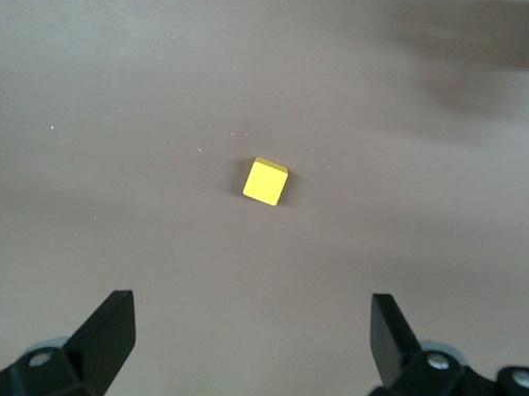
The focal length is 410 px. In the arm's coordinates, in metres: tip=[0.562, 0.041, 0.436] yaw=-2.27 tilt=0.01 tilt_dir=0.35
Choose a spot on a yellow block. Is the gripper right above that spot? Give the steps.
Yellow block: at (267, 176)
Where the gripper would land: (274, 168)
Error right in the picture ≈ -0.010 m
Error up in the picture ≈ -0.011 m
Picture right, in the arm's axes = (cos(yaw), sin(yaw)) = (cos(-2.27), sin(-2.27)) = (-0.644, -0.765)
Picture up, in the arm's axes = (-sin(yaw), cos(yaw)) = (0.765, -0.644)
Move = error right · picture right + error up · picture up = -0.010 · (-0.644, -0.765) + (-0.011) · (0.765, -0.644) = (-0.002, 0.015) m
Goal = tip + move = (0.562, 0.041) + (-0.002, 0.015) = (0.560, 0.056) m
Length of the move = √((-0.002)² + 0.015²) = 0.015 m
Lined up (within 0.02 m)? 0.015 < 0.02, so yes
